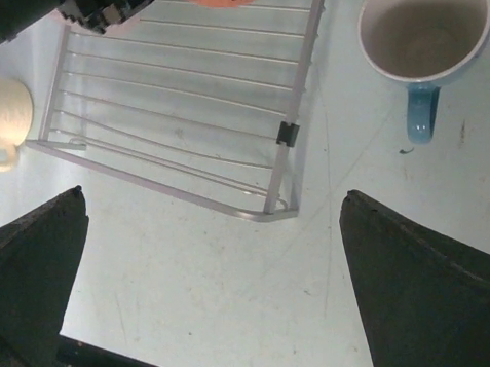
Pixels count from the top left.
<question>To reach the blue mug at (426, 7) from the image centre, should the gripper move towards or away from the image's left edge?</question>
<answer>away from</answer>
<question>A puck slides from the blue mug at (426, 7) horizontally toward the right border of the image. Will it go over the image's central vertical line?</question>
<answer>no</answer>
